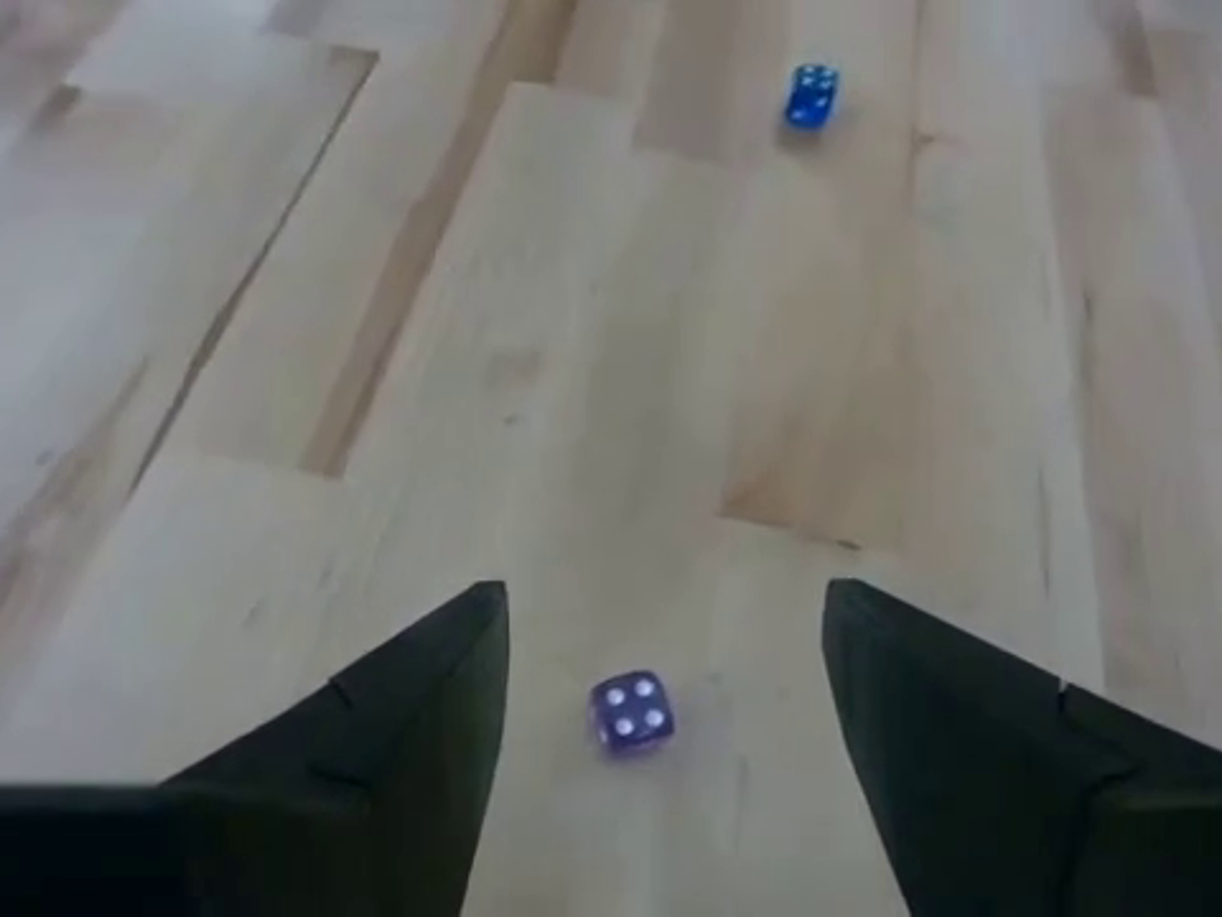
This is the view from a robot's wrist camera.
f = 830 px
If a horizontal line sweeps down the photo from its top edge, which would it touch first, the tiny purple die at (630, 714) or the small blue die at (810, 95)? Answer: The small blue die.
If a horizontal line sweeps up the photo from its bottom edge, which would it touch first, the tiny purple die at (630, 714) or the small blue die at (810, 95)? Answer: The tiny purple die.
